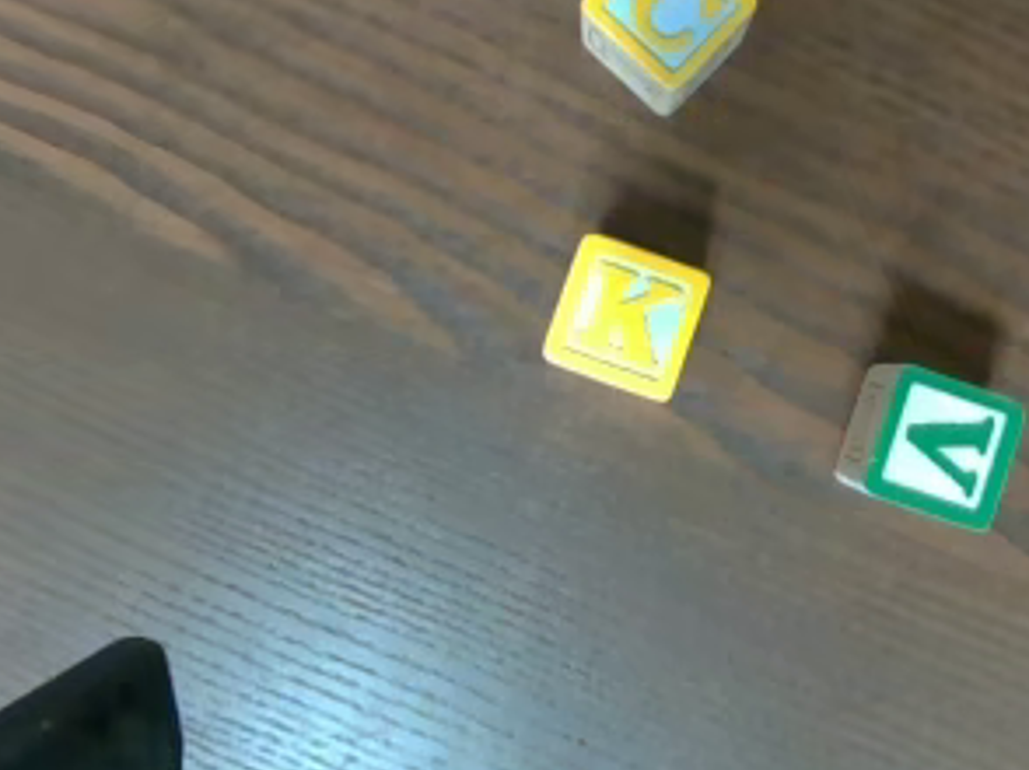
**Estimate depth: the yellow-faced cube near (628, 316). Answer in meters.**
approximately 0.251 meters

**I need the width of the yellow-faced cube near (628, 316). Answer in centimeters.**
approximately 3.0 centimeters

